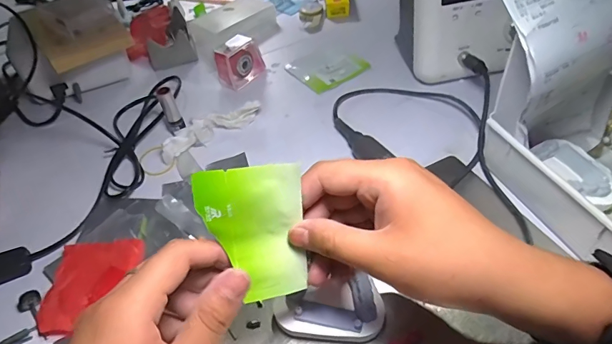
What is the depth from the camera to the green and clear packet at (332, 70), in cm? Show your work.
Edge pixels: (285, 69), (370, 65)
Actual size across the view ≈ 11.5 cm
Size in the image = √((370 − 285)² + (69 − 65)²) = 85 px
Focal length ≈ 410 px
Distance = focal length × actual size ÷ size in the image = 410 × 11.5 ÷ 85 = 55.5 cm
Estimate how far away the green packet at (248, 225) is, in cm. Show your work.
Edge pixels: (246, 167), (246, 304)
Actual size across the view ≈ 8.7 cm
Size in the image = 304 − 167 = 137 px
Distance = focal length × actual size ÷ size in the image = 410 × 8.7 ÷ 137 = 26.0 cm
